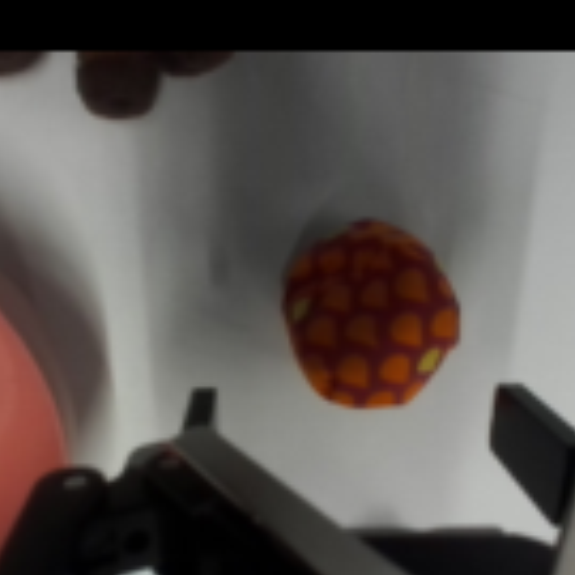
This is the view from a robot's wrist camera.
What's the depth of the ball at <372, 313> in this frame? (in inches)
6.5 in.
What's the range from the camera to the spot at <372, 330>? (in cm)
16.5 cm.
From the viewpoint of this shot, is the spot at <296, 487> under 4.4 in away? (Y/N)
N.
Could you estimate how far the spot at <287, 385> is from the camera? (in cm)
22.3 cm.
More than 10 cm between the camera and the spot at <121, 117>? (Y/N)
Y.
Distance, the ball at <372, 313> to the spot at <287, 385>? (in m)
0.072 m.
